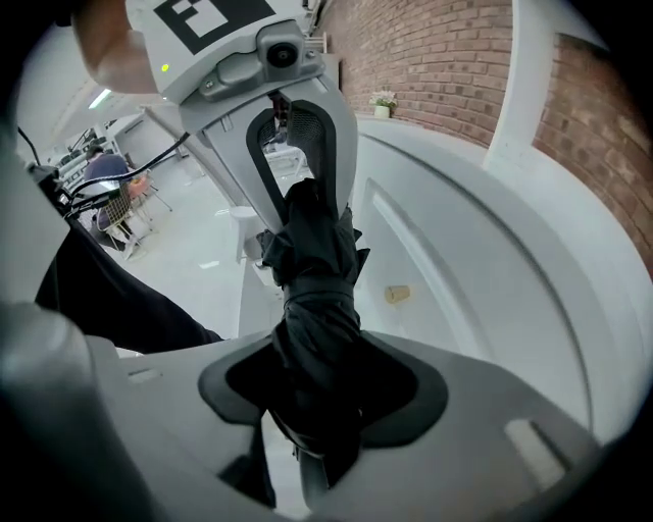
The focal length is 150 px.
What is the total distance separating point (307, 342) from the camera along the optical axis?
0.087 m

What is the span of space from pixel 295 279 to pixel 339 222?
2.42 inches

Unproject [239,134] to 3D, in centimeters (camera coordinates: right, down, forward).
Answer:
(-6.0, -8.8, 8.4)

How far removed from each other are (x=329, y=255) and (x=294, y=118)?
4.71 inches

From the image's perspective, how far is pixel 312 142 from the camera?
12.2cm

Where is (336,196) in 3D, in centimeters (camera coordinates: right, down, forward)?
(1.0, -4.9, 11.7)

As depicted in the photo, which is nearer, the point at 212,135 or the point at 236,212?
the point at 212,135

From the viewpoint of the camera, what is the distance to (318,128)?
0.104 metres

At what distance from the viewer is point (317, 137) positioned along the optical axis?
0.366ft

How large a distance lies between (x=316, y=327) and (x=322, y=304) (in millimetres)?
16

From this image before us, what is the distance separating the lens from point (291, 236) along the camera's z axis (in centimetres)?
11.2

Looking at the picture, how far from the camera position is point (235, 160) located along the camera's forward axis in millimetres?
91

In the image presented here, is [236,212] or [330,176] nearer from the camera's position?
[330,176]

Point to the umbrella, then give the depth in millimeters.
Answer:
(314,274), 108 millimeters

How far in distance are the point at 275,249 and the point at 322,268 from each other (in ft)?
0.125

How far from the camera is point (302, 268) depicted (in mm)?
108

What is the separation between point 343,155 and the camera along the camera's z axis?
10.8cm

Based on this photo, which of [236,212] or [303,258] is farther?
[236,212]
